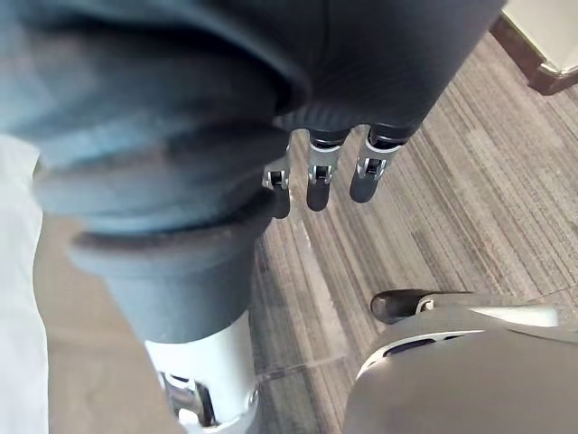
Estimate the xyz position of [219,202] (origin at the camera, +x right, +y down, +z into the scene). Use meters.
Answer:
(-0.013, -0.005, 0.056)

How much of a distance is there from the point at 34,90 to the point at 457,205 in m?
0.612

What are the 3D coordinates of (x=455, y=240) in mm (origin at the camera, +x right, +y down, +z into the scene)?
(322, 25, 509)

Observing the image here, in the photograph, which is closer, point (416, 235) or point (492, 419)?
point (492, 419)

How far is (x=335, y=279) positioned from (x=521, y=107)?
0.508 metres

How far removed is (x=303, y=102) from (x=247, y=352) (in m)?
0.069

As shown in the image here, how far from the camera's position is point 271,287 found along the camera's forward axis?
22.43 inches

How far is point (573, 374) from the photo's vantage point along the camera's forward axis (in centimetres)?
10.0

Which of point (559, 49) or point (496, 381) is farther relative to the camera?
point (559, 49)

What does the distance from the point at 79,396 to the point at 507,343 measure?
37.9cm

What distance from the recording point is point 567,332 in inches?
4.86

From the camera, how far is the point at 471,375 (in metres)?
0.085

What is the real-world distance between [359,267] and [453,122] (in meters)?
0.364

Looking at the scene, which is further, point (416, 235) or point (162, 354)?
point (416, 235)

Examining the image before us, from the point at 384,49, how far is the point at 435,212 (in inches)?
21.62

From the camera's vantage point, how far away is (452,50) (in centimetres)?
6.3

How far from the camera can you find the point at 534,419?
9.1 cm

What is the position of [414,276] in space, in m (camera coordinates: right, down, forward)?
(0.246, 0.091, 0.509)

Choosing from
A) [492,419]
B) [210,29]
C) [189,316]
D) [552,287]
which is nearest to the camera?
[210,29]

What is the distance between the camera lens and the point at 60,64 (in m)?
0.037

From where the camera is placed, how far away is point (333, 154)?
5.85 inches

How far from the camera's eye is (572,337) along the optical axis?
0.118 metres

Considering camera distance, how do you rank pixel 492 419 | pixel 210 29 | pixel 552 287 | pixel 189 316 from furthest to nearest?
pixel 552 287 → pixel 492 419 → pixel 189 316 → pixel 210 29
